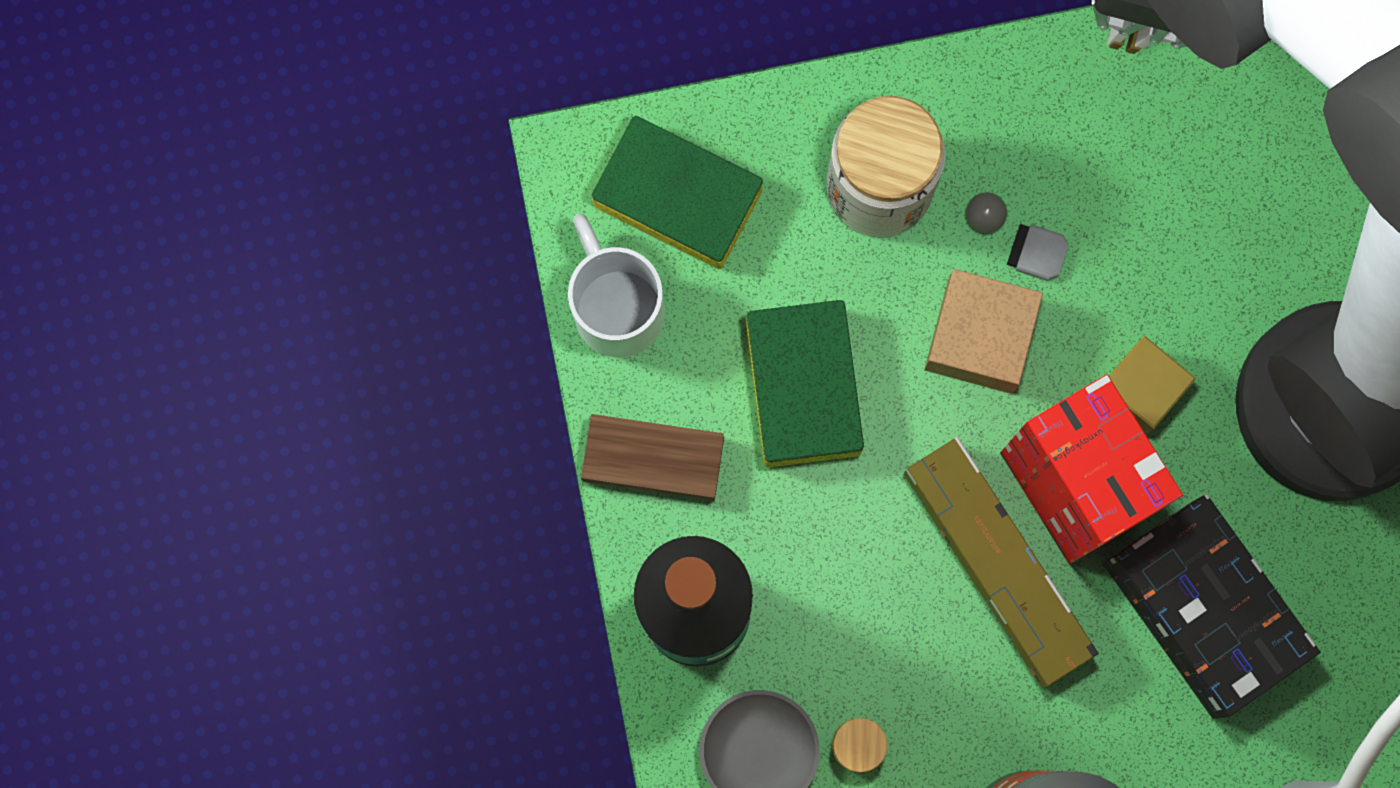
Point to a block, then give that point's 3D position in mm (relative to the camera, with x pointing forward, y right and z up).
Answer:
[1150, 382], at (1741, 315, 8)

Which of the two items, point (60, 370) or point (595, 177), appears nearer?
point (595, 177)

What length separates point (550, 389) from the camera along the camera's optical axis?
2.65m

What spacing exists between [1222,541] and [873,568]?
0.24 m

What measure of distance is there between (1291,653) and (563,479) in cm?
108.6

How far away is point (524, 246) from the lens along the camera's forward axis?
8.755 ft

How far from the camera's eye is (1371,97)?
121.6 cm

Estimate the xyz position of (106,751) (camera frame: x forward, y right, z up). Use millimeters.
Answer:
(2595, -619, -373)

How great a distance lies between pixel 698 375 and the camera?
1793mm

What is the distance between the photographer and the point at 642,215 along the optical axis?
177.7 centimetres

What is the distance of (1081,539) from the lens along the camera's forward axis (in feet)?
5.48

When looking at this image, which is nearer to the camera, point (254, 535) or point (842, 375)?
point (842, 375)

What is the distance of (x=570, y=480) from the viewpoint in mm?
2631

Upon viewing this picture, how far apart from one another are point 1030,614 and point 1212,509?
0.14 metres

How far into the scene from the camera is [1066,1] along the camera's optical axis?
270.2cm

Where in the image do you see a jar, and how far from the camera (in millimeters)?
(885, 166), 1692 millimeters

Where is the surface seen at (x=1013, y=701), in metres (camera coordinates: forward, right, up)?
(1.756, 0.221, -0.217)

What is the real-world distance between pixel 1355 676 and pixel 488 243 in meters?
1.20

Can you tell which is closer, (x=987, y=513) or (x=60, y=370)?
(x=987, y=513)
